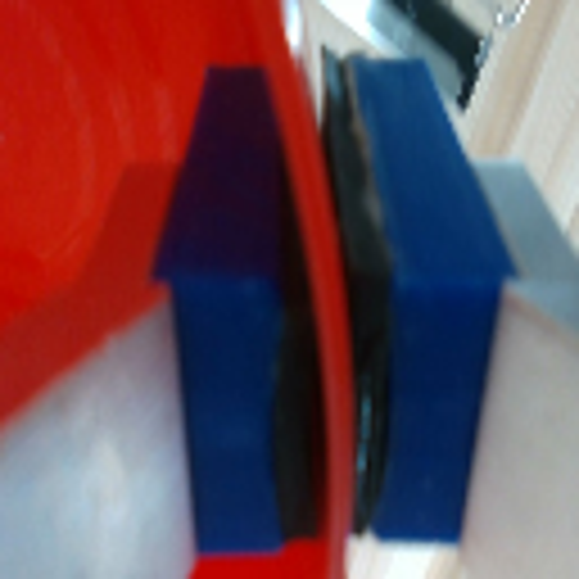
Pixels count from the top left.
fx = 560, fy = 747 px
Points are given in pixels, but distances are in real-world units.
<question>Distance of the spot at pixel [517, 83] relative to the spot at pixel [545, 169]?</question>
<answer>0.054m.</answer>
<question>How far off is the spot at pixel [436, 24] from whoever took this picture?</question>
<answer>0.317m.</answer>
<question>In the actual world, the spot at pixel [436, 24] is how far from the spot at pixel [490, 151]?</question>
<answer>0.096m.</answer>
<question>Camera-to-spot at pixel [454, 92] range?</question>
<answer>0.330m.</answer>
<question>What is the depth value of the spot at pixel [517, 83]?</question>
<answer>0.376m.</answer>
<question>Compute the norm of the vector from the spot at pixel [545, 83] to the spot at pixel [558, 70].</question>
<answer>0.011m.</answer>
